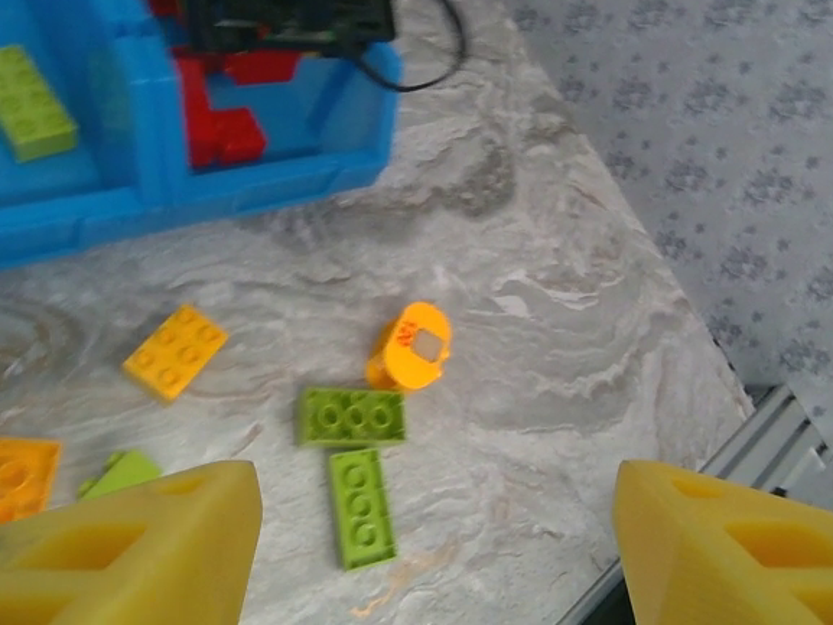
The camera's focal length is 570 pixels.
With the lime green lego seen at (x=32, y=119) as reference, answer right or left: where is the orange rectangular plastic brick seen at (x=172, y=357) in the image?
Answer: right
I'm curious, is the orange rectangular plastic brick seen at (x=172, y=357) narrower than 7 centimetres? Write 1 for yes and 0 for no.
Answer: 1
Determine whether the orange rectangular plastic brick seen at (x=172, y=357) is down or up from the lime green lego seen at (x=32, y=119) in the image.
Answer: down
